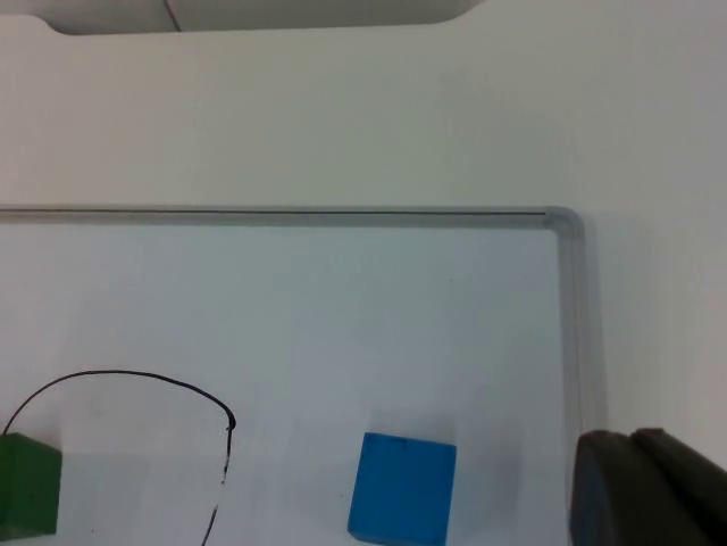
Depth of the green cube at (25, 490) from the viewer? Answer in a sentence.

The depth is 39.2 cm.

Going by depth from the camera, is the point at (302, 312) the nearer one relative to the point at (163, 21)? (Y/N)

Y

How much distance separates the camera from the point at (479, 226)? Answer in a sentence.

The camera is 47.4 cm from the point at (479, 226).

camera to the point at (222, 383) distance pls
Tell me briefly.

About 44.8 cm from the camera.

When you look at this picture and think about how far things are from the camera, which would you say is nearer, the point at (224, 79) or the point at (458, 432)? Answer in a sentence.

The point at (458, 432) is closer to the camera.

